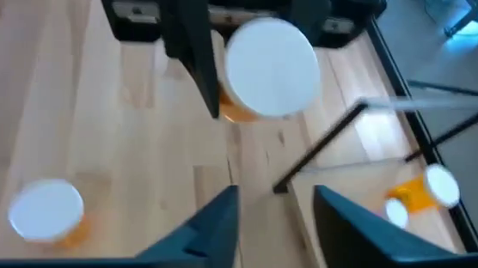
From the wrist cam's viewpoint, getting the tool on the cap @ (271, 67) means going up.
The z-distance from the camera to the cap @ (271, 67) is 0.127 metres.
The left-right offset of the cap @ (271, 67) with respect to the end effector is 0.004 metres to the left.
